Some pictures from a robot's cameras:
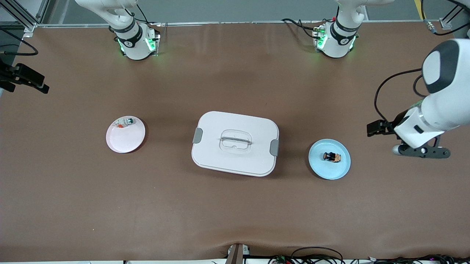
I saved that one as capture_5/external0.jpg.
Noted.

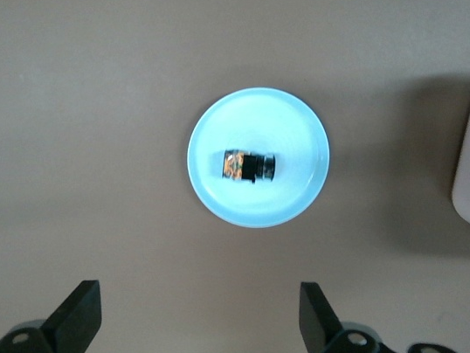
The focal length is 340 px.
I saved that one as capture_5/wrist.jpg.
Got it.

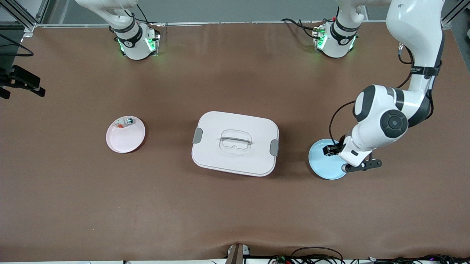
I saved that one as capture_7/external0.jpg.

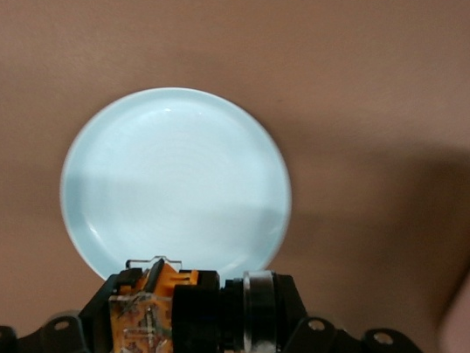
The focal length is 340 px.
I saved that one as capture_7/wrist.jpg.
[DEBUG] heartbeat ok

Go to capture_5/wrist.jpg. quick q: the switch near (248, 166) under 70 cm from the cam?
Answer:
Yes
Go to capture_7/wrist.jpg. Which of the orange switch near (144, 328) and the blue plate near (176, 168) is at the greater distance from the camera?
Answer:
The blue plate
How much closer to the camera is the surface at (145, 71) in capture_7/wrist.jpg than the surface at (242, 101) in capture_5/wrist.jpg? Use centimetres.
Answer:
17 cm
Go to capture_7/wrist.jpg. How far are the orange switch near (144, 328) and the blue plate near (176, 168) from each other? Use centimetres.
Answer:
Around 17 cm
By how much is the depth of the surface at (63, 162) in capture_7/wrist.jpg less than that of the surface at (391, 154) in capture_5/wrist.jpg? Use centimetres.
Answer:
18 cm
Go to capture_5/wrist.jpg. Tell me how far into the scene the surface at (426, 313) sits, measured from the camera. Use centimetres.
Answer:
Around 53 cm
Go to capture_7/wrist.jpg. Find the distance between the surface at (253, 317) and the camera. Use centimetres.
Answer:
Around 12 cm
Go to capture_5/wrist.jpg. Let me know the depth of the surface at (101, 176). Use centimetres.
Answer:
Around 46 cm
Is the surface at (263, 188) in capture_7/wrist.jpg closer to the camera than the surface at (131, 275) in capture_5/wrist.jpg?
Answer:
Yes
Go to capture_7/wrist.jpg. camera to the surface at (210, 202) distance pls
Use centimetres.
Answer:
Around 29 cm
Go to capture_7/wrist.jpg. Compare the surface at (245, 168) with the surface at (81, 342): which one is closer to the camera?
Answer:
The surface at (81, 342)
